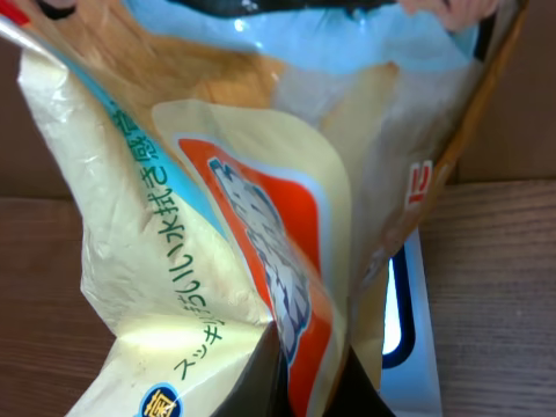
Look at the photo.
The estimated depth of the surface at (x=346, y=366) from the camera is 6.8 cm.
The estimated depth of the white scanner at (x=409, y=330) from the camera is 18.4 cm.
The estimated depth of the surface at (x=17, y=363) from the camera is 35.7 cm.
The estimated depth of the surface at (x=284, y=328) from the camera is 7.0 cm.
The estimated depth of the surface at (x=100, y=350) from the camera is 32.8 cm.
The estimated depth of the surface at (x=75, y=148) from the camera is 10.4 cm.
